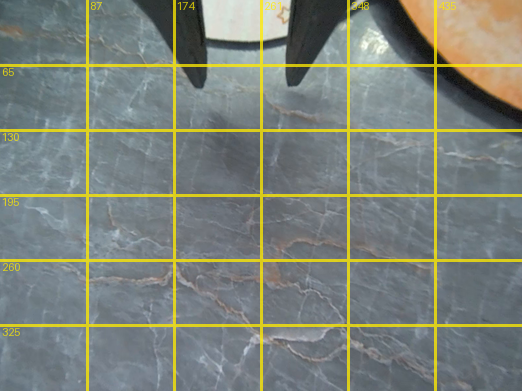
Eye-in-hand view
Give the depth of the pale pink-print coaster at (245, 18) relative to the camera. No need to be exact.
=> approximately 11 centimetres
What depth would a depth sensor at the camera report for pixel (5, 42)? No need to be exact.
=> approximately 12 centimetres
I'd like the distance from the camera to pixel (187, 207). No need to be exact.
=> approximately 11 centimetres
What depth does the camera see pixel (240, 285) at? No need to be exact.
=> approximately 10 centimetres
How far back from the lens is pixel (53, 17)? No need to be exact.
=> approximately 12 centimetres
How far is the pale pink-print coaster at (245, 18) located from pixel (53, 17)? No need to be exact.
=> approximately 11 centimetres
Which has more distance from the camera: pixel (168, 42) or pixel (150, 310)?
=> pixel (150, 310)
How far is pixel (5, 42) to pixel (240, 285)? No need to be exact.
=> approximately 19 centimetres
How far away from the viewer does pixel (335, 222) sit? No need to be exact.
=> approximately 10 centimetres
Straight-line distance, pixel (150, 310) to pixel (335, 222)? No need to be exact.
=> approximately 10 centimetres
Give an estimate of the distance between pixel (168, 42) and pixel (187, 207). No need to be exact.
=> approximately 6 centimetres
